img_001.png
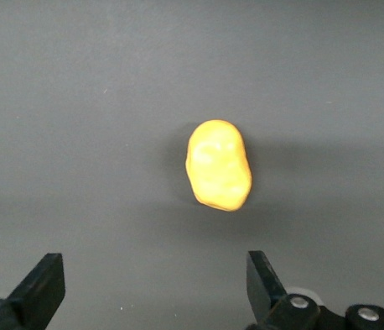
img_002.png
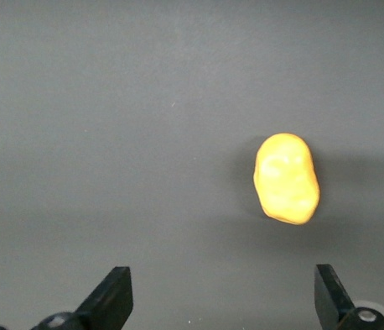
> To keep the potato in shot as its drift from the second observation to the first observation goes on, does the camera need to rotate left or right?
left
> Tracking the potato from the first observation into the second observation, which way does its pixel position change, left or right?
right
